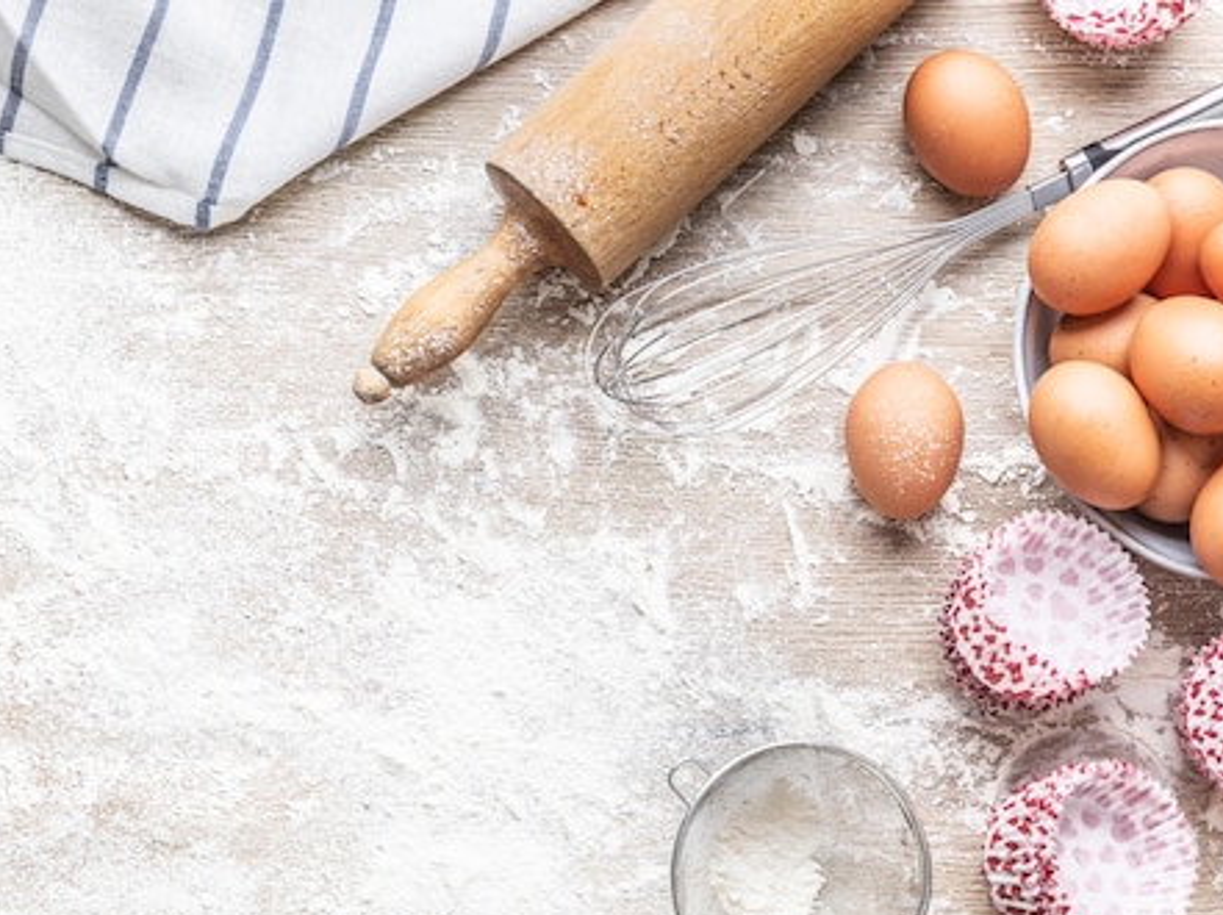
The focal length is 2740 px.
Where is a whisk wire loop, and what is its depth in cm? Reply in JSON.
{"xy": [769, 320], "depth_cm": 101.8}
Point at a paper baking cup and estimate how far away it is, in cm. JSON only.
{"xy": [1091, 858], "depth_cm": 98.5}
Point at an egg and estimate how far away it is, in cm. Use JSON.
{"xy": [902, 439], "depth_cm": 96.7}
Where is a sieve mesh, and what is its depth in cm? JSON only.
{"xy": [802, 877], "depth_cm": 98.9}
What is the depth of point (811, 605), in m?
1.014
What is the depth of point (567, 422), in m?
1.019
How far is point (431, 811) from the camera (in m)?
1.015
